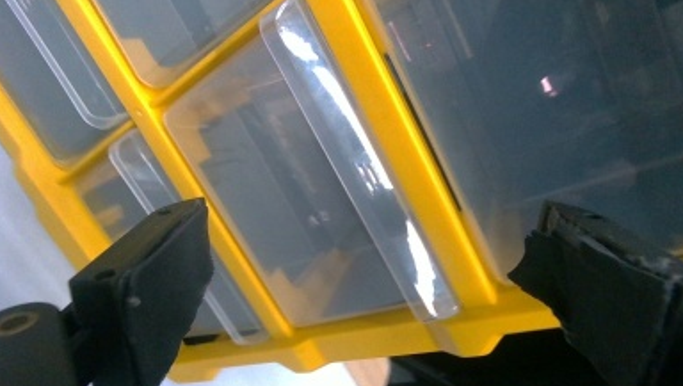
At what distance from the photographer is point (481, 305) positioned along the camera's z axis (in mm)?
133

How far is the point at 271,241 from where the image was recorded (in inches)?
6.44

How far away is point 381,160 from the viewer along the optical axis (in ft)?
0.414

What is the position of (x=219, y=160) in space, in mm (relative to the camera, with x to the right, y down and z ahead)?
(-50, -13, 156)

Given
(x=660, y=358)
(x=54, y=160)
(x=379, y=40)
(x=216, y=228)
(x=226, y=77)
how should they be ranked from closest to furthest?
1. (x=660, y=358)
2. (x=379, y=40)
3. (x=226, y=77)
4. (x=216, y=228)
5. (x=54, y=160)

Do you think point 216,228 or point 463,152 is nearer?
point 463,152

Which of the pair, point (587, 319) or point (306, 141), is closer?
point (587, 319)

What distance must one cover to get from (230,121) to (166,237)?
0.080 m

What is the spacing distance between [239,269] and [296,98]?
0.300ft

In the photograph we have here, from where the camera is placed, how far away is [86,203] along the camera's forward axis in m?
0.210

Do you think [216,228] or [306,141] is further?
[216,228]

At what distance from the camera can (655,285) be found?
0.204 feet

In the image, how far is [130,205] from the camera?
0.195 m

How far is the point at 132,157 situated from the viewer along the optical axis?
16.7 centimetres

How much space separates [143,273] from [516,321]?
11.3 cm

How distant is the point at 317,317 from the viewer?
0.171m

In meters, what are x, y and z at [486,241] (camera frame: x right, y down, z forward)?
(0.048, 0.016, 0.130)

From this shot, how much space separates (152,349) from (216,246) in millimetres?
109

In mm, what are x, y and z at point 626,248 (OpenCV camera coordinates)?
(51, 10, 70)

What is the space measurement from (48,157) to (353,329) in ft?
0.611

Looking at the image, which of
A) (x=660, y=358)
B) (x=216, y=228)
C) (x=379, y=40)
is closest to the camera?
(x=660, y=358)

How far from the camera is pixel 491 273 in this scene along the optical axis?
13.3cm

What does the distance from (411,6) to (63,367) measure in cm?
11.6
